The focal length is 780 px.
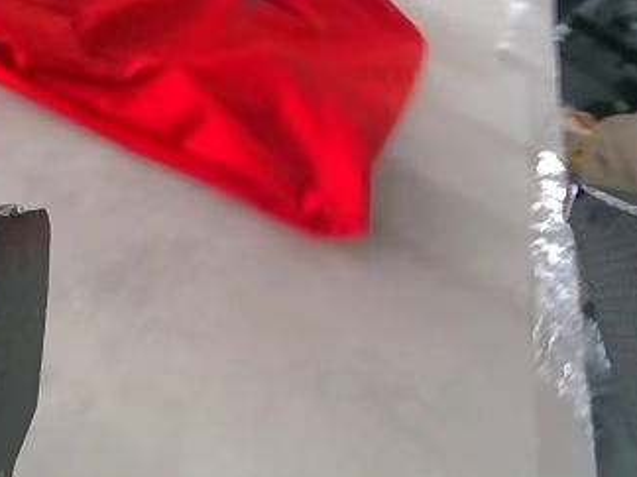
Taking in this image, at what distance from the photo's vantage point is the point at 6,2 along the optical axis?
0.921ft

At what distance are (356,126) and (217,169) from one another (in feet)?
0.214

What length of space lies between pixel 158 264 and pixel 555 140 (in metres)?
0.274

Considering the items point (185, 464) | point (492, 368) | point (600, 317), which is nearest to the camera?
point (600, 317)

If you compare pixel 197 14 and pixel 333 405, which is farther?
pixel 197 14

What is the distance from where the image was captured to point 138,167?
278mm

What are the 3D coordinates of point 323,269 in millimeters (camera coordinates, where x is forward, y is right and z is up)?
(279, 1, -11)

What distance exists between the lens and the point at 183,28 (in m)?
0.331

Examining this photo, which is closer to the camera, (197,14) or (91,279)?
(91,279)

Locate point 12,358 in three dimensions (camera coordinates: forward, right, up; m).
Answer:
(0.079, -0.032, -0.013)

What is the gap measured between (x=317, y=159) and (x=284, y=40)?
0.100 metres

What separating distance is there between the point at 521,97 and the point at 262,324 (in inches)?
11.13

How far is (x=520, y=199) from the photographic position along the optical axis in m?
0.377

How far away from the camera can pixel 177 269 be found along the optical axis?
250 mm

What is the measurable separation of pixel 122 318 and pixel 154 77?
0.352 feet

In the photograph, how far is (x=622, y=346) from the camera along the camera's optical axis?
0.307 feet

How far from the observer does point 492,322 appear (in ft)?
0.984

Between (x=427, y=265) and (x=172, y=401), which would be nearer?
(x=172, y=401)

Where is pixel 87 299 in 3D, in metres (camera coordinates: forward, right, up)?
(0.226, -0.068, -0.018)

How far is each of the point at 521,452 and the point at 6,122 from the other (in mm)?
207

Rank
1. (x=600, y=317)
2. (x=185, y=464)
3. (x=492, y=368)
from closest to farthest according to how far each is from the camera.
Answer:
1. (x=600, y=317)
2. (x=185, y=464)
3. (x=492, y=368)

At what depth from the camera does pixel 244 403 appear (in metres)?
0.224

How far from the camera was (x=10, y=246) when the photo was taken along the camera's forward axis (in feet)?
0.262
